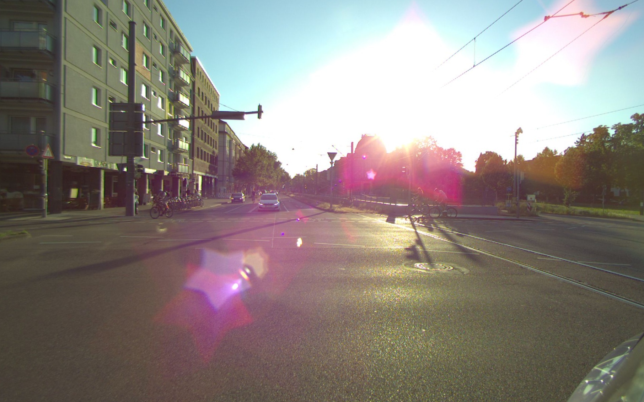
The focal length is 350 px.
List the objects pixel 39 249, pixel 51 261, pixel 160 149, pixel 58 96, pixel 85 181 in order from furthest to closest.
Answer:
1. pixel 160 149
2. pixel 85 181
3. pixel 58 96
4. pixel 39 249
5. pixel 51 261

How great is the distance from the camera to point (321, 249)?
8817 millimetres

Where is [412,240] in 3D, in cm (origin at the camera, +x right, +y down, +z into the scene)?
(286, 118, 1114)

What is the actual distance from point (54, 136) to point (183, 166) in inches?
918

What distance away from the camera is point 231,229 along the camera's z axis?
13096 mm

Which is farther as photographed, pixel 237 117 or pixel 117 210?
pixel 117 210

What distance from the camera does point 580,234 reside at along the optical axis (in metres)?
13.0

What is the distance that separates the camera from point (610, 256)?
28.0 ft

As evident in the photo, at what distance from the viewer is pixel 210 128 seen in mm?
64974

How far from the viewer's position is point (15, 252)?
7979 millimetres

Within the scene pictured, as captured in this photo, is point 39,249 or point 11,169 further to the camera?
point 11,169

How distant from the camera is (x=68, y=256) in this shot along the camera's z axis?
7.58 m

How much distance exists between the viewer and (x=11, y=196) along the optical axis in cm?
2378

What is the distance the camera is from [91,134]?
24467mm

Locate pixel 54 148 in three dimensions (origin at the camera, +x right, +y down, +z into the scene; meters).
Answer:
(-16.00, -3.04, 21.08)

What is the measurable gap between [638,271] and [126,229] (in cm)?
1507

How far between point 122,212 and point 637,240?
87.6 ft

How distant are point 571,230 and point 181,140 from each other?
43451mm

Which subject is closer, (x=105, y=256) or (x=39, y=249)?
(x=105, y=256)

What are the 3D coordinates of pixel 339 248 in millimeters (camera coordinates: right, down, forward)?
(460, 1174, 9164)

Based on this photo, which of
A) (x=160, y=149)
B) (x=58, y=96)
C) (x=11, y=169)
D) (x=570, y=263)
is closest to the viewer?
(x=570, y=263)

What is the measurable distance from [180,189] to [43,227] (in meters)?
36.5

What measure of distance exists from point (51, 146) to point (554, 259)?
1003 inches
